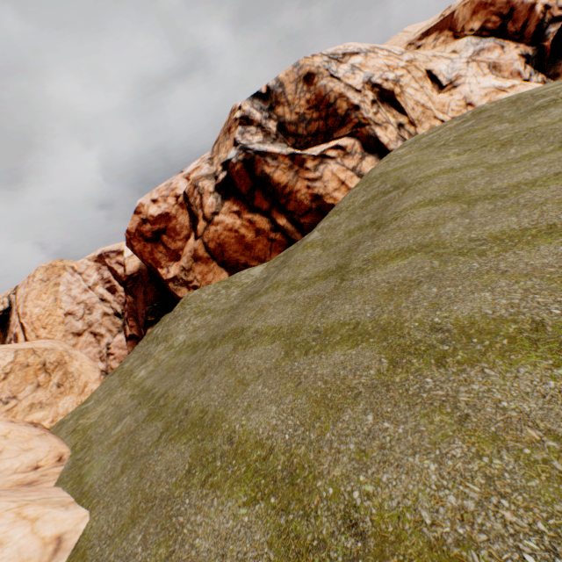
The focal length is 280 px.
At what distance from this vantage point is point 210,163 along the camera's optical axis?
86.1 ft

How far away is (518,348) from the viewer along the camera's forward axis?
3.60m

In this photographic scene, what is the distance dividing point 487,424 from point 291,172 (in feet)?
68.6

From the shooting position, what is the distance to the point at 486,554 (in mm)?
2182

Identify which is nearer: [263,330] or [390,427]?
[390,427]

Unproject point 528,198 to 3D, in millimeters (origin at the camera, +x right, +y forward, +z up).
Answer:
(6117, 6953, 2053)

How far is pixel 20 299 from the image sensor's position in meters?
57.3

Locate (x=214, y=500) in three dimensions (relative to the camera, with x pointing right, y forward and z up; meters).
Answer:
(-1.00, 4.23, -3.31)

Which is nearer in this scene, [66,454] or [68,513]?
[68,513]

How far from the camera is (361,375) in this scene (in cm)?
475

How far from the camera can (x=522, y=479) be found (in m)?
2.48

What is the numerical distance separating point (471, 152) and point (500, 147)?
1.48m

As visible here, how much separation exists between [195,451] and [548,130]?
15.4 m

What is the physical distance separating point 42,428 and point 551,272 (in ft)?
72.6

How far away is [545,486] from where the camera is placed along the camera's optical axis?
2.38 metres

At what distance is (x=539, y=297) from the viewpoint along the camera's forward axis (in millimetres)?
4133

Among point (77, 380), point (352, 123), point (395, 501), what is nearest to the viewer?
point (395, 501)

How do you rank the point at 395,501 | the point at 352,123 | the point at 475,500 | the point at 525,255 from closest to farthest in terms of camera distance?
the point at 475,500, the point at 395,501, the point at 525,255, the point at 352,123

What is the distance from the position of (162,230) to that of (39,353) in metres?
14.0

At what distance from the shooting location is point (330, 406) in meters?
4.50

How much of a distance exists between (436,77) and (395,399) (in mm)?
35420

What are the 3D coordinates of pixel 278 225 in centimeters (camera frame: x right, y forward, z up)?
(-18, 2245, 446)

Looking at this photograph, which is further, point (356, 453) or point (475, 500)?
point (356, 453)
